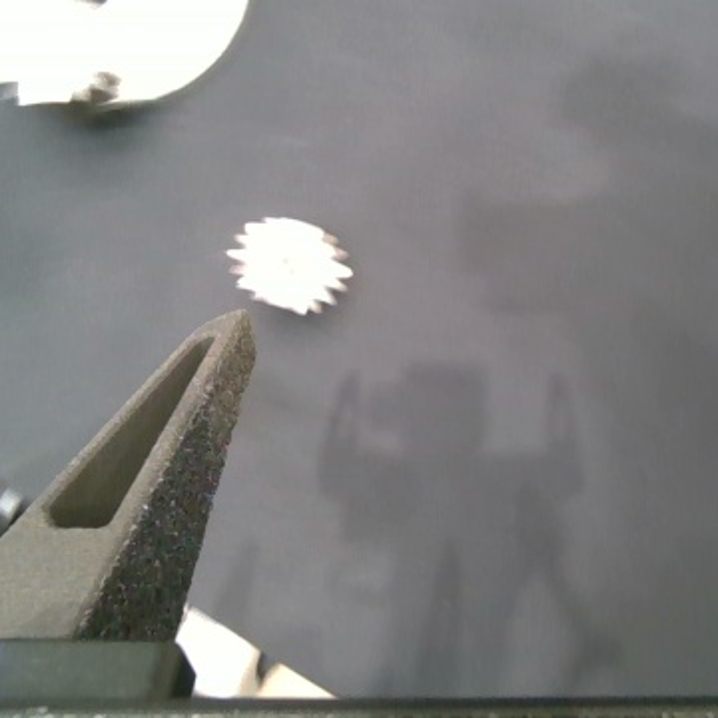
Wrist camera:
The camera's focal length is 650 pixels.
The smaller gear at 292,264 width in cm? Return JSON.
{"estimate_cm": 5.5}
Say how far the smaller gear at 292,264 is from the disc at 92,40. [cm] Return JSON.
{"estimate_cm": 15.8}
